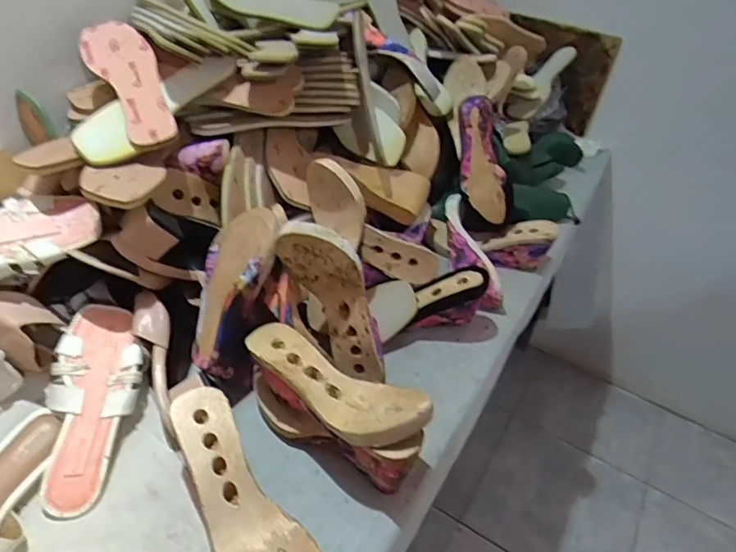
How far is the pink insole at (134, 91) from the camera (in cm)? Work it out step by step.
Endpoints: (99, 24), (168, 140)
Physical span ≈ 18.1 cm
Apparent span = √((168 - 99)² + (140 - 24)²) = 135 px
Focal length ≈ 530 px
Distance from the camera = focal length × physical span / apparent span = 530 × 18.1 / 135 = 71.1 cm
